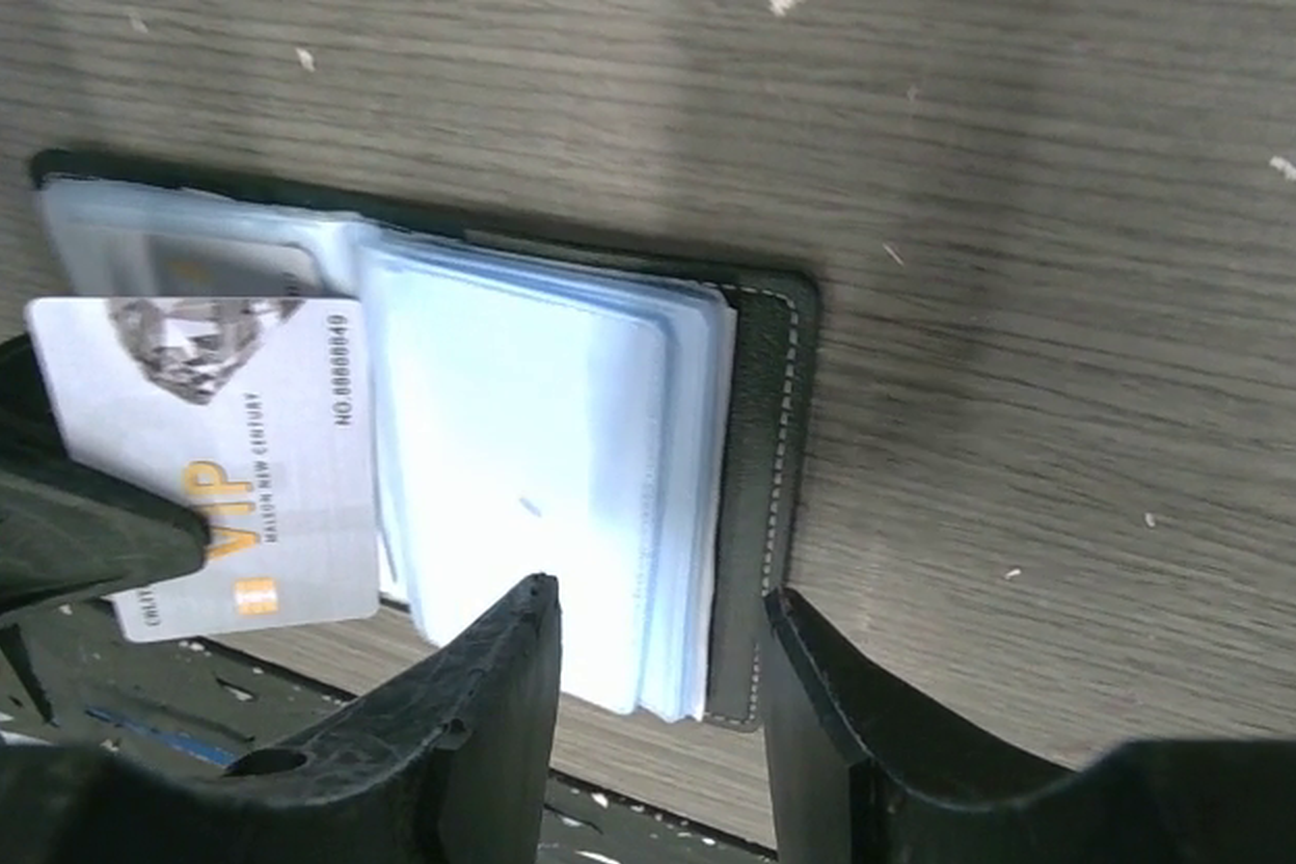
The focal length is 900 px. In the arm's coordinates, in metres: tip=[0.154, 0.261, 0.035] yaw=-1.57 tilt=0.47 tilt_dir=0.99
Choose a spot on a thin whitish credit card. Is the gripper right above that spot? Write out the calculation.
Thin whitish credit card: at (208, 389)
Going straight down, the gripper lands at: (693, 548)
Gap right in the picture: about -0.092 m
Gap up in the picture: about 0.020 m
Picture right, in the arm's axes = (cos(yaw), sin(yaw)) = (cos(-1.57), sin(-1.57)) = (0.001, -1.000)
Picture up, in the arm's axes = (-sin(yaw), cos(yaw)) = (1.000, 0.001)
Move = gap right * picture right + gap up * picture up = -0.092 * (0.001, -1.000) + 0.020 * (1.000, 0.001) = (0.020, 0.092) m
New position = tip + move = (0.154, 0.261) + (0.020, 0.092) = (0.174, 0.353) m
Distance to move = sqrt(0.020^2 + 0.092^2) = 0.094 m
Lined up (within 0.02 m)? 0.094 >= 0.02, so no
